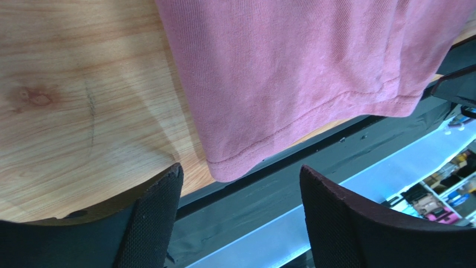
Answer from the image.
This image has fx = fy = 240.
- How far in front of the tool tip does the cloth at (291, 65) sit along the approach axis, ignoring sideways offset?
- 3.0 centimetres.
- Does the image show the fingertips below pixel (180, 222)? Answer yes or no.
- No.
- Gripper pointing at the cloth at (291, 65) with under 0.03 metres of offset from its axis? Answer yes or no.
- No.
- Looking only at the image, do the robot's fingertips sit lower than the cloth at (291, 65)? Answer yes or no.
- Yes.
